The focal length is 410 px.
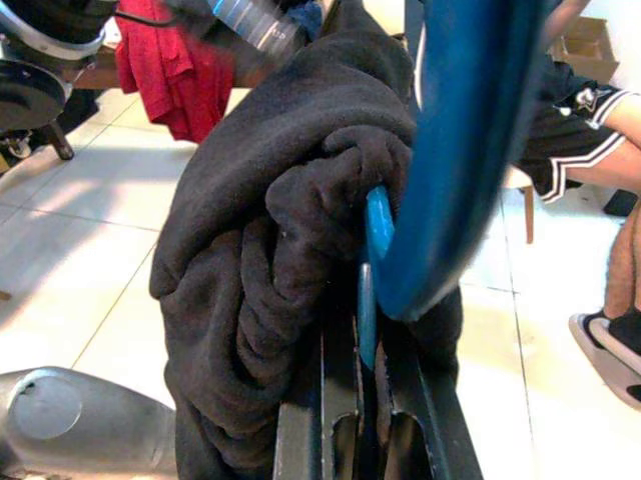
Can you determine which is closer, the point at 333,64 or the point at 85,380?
the point at 333,64

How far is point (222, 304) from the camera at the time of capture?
0.264ft

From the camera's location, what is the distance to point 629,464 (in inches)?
32.08

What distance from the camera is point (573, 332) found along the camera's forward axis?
1.00 metres

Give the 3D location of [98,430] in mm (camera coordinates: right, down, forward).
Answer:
(-181, 162, 330)

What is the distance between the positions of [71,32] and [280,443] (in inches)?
11.97

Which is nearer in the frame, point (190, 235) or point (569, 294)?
point (190, 235)

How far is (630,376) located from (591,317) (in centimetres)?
15.2

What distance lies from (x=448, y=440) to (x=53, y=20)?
1.037 ft

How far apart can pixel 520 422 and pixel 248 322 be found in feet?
3.29

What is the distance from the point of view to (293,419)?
6.4 centimetres

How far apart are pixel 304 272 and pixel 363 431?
2.9cm

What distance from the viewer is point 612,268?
0.96 m

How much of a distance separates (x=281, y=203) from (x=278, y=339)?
0.03 meters

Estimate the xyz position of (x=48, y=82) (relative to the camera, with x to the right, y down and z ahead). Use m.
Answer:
(-0.191, -0.108, 0.285)

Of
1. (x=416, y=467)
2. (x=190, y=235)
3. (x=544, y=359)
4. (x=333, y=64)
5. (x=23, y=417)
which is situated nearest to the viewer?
(x=416, y=467)

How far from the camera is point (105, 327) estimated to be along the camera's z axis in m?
1.09

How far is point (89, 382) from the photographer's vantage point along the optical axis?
1.136 feet

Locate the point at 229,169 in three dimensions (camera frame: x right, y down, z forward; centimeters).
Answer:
(-1.9, -1.4, 8.6)

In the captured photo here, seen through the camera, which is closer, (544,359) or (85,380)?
(85,380)

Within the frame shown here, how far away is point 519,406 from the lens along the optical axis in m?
0.90

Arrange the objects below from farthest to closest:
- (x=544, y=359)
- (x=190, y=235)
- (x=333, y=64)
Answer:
(x=544, y=359), (x=333, y=64), (x=190, y=235)

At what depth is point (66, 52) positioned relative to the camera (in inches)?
10.67
